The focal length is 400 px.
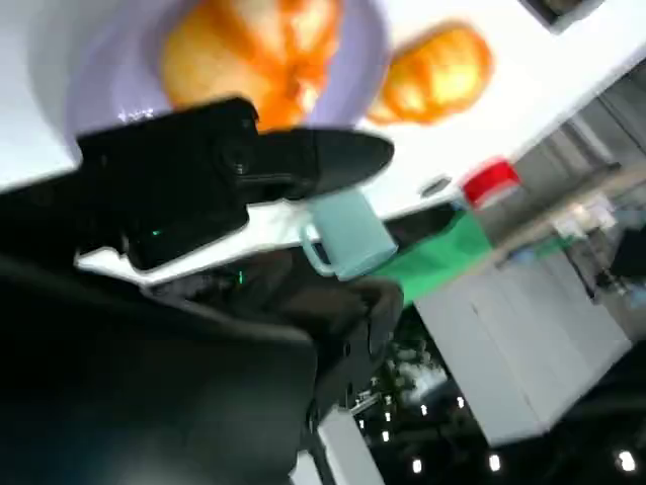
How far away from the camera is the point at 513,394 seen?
2.401m

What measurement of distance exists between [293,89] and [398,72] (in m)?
0.114

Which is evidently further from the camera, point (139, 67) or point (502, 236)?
point (502, 236)

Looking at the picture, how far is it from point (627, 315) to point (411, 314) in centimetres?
196.1

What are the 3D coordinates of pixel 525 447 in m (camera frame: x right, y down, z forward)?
(2.022, 2.054, 3.914)

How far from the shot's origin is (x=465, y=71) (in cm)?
29.5

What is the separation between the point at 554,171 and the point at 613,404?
2974 mm

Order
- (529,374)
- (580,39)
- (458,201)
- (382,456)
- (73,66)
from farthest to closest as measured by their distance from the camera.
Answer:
(382,456) → (529,374) → (458,201) → (580,39) → (73,66)

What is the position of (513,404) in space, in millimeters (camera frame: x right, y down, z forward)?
(1176, 1001, 2417)

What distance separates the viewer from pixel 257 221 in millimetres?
460

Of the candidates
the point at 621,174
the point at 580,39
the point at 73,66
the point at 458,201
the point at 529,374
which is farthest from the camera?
the point at 529,374

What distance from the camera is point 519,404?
2388mm

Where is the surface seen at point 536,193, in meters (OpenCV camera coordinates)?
(0.940, -0.215, 1.743)

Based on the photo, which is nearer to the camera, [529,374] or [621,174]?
[621,174]

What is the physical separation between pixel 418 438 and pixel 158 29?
15.943ft

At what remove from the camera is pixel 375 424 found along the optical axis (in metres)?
4.258

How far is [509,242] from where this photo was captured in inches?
72.47

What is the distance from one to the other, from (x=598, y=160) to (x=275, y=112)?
1.701m

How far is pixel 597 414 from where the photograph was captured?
3536 mm

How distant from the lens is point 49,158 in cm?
23.6

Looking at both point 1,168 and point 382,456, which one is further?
point 382,456

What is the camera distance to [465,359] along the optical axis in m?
2.616

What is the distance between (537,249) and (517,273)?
696 millimetres
